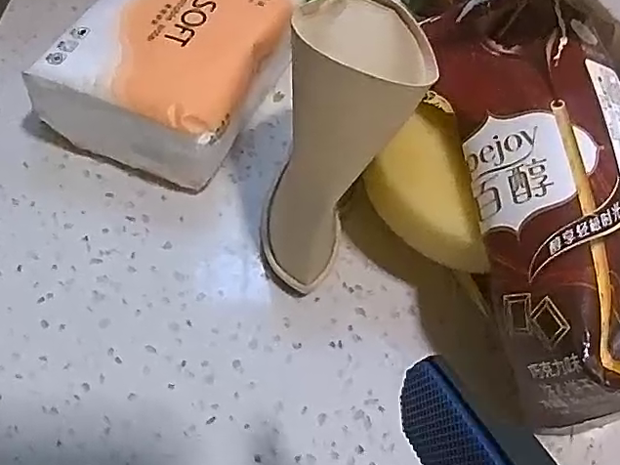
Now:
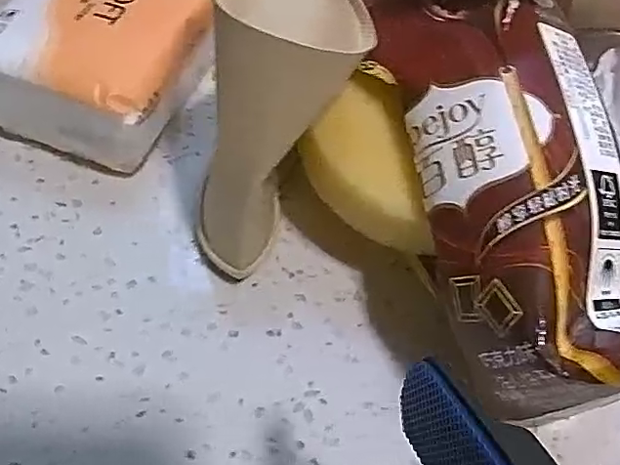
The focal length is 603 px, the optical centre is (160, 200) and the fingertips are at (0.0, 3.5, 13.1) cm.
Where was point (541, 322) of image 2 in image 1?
[586, 336]
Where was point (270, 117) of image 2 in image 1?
[343, 144]
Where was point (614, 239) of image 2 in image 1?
out of view
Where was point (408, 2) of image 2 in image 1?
[466, 36]
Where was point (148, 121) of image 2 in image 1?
[219, 141]
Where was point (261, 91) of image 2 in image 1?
[335, 119]
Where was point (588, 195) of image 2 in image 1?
out of view
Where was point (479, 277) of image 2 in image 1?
[531, 295]
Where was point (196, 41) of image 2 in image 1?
[261, 65]
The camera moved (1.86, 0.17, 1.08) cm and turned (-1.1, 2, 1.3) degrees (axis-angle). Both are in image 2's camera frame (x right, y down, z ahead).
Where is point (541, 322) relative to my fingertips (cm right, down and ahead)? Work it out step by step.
In image 1: (586, 336)
Lens distortion: too large to triangulate
Depth by eye ≈ 13.1 cm
Right of the camera ≈ 9.8 cm
Down from the camera ≈ 3.1 cm
Offset = (right, down, depth) − fingertips = (9.8, 3.1, 13.1) − (0.0, 3.5, 13.1) = (9.8, -0.4, 0.0) cm
Would the fingertips close on that exact spot? no
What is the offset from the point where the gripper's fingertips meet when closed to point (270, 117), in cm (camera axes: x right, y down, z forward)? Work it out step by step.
In image 1: (343, 144)
Lens distortion: too large to triangulate
Depth by eye ≈ 17.5 cm
Right of the camera = (x − centre x) × depth ÷ focal length = (270 − 160) × 17.5 ÷ 603 = 3.2 cm
Down from the camera = (y − centre y) × depth ÷ focal length = (117 − 200) × 17.5 ÷ 603 = -2.4 cm
Offset = (right, down, depth) − fingertips = (3.2, -2.4, 17.5) − (0.0, 3.5, 13.1) = (3.2, -5.9, 4.4) cm
Would the fingertips close on that exact spot? no
